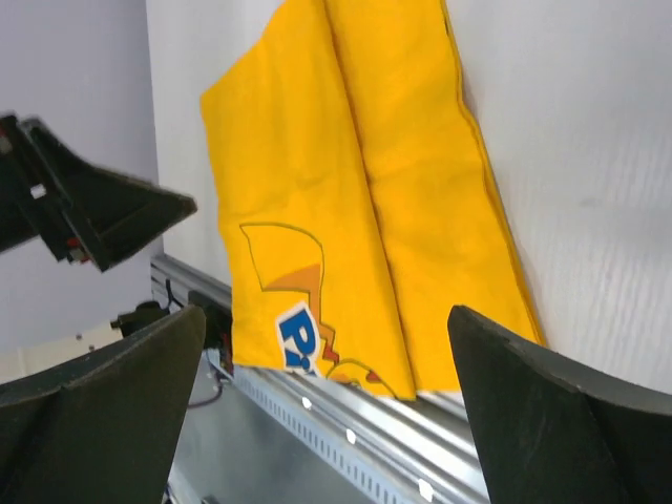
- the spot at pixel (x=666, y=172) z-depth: 212 mm
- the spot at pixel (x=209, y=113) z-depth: 568 mm
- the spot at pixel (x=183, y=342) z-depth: 128 mm
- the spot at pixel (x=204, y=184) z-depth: 618 mm
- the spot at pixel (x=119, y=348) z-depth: 101 mm
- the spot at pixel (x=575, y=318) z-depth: 257 mm
